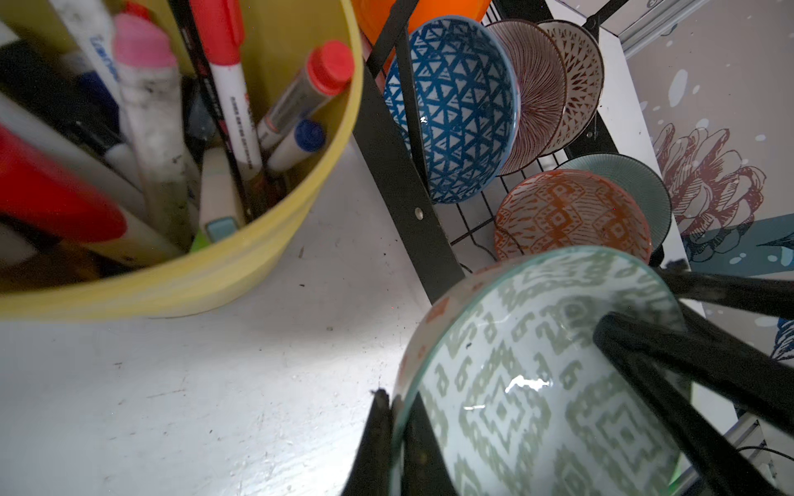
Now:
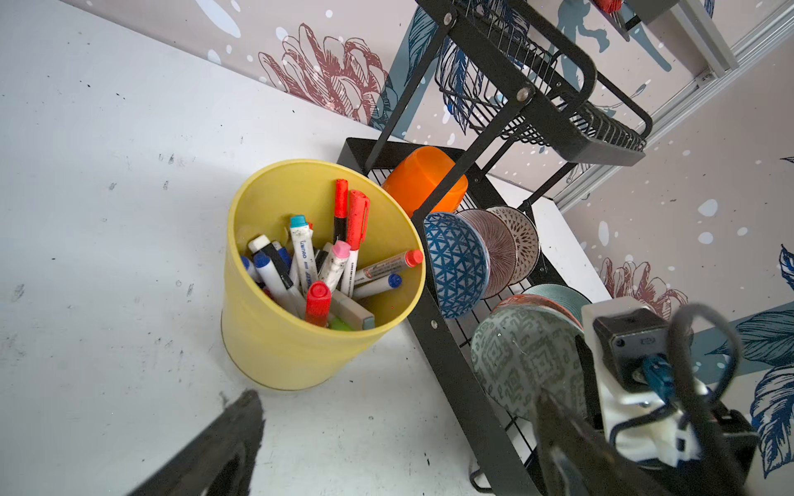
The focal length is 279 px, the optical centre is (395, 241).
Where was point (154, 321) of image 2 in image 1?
out of view
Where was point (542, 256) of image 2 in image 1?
[595, 115]
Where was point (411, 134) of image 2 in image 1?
out of view
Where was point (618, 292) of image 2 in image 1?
[670, 169]
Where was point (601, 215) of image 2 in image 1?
[682, 60]
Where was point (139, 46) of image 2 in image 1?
out of view
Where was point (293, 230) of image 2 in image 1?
[58, 4]
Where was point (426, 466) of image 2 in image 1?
hidden
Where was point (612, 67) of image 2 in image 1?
out of view
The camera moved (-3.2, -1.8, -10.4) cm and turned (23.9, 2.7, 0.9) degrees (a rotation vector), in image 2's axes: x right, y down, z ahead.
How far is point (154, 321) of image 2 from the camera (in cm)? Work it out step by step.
Same point in image 1: out of view, so can't triangulate
Depth ≈ 22.5 cm
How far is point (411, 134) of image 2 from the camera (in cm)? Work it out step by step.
Same point in image 1: out of view, so can't triangulate
Depth ≈ 63.8 cm
